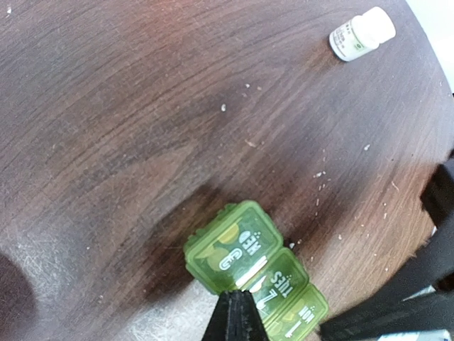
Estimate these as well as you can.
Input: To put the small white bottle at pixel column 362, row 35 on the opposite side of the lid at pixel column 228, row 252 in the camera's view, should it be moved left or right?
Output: left
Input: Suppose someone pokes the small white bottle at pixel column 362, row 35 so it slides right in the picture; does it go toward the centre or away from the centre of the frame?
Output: away from the centre
